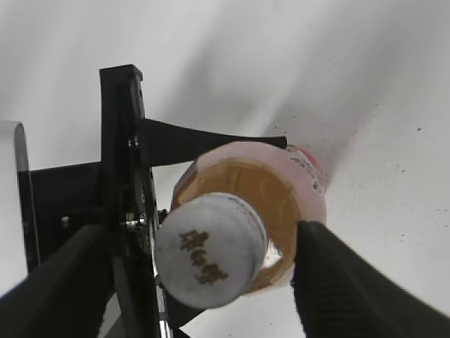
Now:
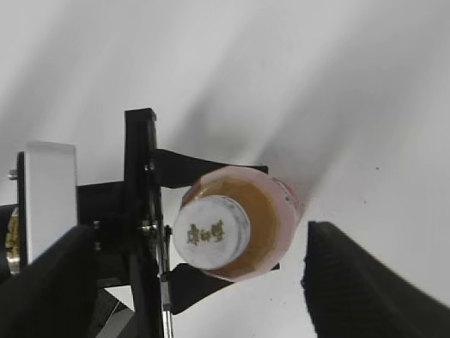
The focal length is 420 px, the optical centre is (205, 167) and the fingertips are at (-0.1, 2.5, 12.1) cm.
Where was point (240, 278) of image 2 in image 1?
[252, 293]
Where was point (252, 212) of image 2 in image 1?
[264, 213]
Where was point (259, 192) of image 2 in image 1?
[276, 180]
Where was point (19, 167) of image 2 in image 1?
out of view
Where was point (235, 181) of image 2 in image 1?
[243, 166]
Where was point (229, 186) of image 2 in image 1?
[234, 174]
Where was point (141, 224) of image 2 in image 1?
[124, 218]
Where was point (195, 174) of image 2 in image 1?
[194, 149]
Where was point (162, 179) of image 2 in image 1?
[150, 158]
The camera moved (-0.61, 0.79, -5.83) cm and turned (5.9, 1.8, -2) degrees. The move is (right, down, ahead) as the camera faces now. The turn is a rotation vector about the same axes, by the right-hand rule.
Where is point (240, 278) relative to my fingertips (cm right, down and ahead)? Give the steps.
Match in image 1: (252, 293)
Lens distortion: small
With the camera's turn undone = (252, 293) rotated by (-5.9, -1.8, 2) degrees = (235, 343)
Parallax in y = 343 − 278 = 65 px
Pixels from centre = 343 − 167 = 176 px
Depth = (focal length × move down − pixels from centre × move ahead) / parallax = (420 × 0.79 − 176 × (-5.83)) / 65 = (331.8 − (-1026.08)) / 65 = 1357.88 / 65 = 20.9 cm
Right of the camera = (x − centre x) × depth / focal length = (240 − 205) × 20.9 / 420 = 1.7 cm
Down from the camera = (y − centre y) × depth / focal length = (278 − 167) × 20.9 / 420 = 5.5 cm
Offset = (right, down, depth) − fingertips = (1.7, 5.5, 20.9) − (-0.1, 2.5, 12.1) = (1.8, 3.0, 8.8) cm
Is that point where the fingertips would close? no
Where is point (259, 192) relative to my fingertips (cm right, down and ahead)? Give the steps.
Match in image 1: (276, 180)
Lens distortion: small
With the camera's turn undone = (276, 180) rotated by (-5.9, -1.8, 2) degrees = (262, 226)
Parallax in y = 226 − 192 = 34 px
Pixels from centre = 226 − 167 = 59 px
Depth = (focal length × move down − pixels from centre × move ahead) / parallax = (420 × 0.79 − 59 × (-5.83)) / 34 = (331.8 − (-343.97)) / 34 = 675.77 / 34 = 19.9 cm
Right of the camera = (x − centre x) × depth / focal length = (259 − 205) × 19.9 / 420 = 2.6 cm
Down from the camera = (y − centre y) × depth / focal length = (192 − 167) × 19.9 / 420 = 1.2 cm
Offset = (right, down, depth) − fingertips = (2.6, 1.2, 19.9) − (-0.1, 2.5, 12.1) = (2.7, -1.3, 7.8) cm
Is that point where the fingertips would close? no
